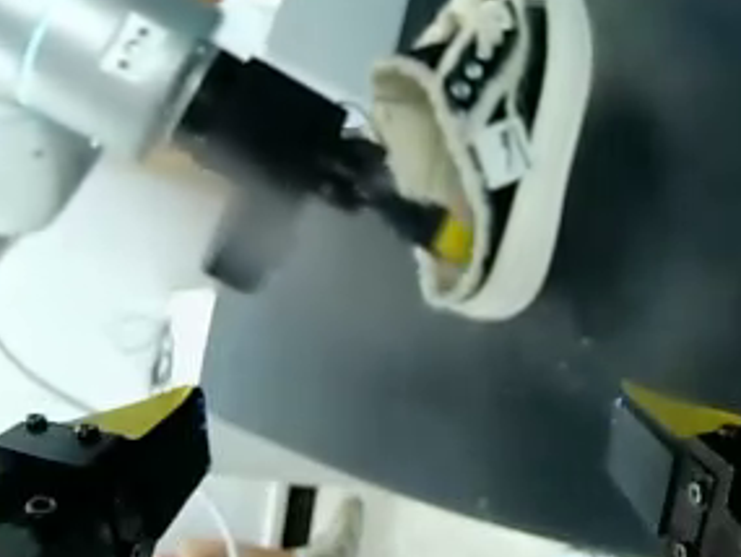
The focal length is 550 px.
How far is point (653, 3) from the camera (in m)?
0.318
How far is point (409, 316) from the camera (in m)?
0.414
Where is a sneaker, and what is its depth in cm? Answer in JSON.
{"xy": [477, 113], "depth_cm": 31.2}
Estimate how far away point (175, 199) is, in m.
1.582
